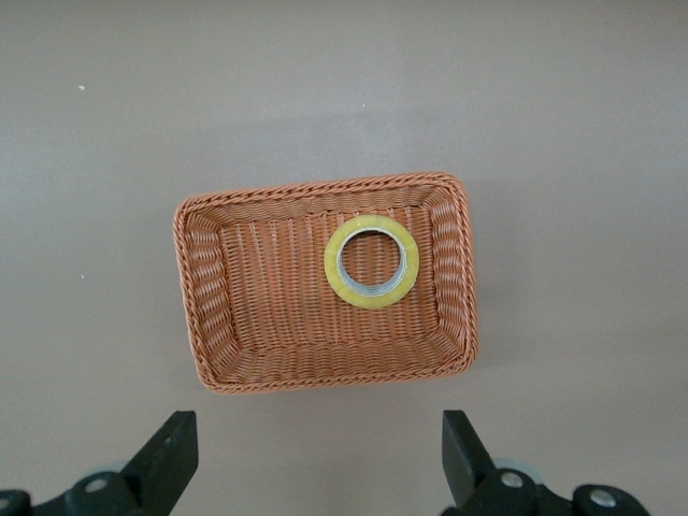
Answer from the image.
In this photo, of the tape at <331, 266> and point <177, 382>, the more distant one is point <177, 382>.
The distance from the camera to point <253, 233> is 54 cm.
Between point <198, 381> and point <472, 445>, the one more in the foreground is point <472, 445>.
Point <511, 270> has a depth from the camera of 55 cm.
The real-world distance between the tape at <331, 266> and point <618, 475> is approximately 51 cm.
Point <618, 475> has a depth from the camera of 58 cm.
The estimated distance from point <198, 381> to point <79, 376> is 17 cm.
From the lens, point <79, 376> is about 58 cm away.
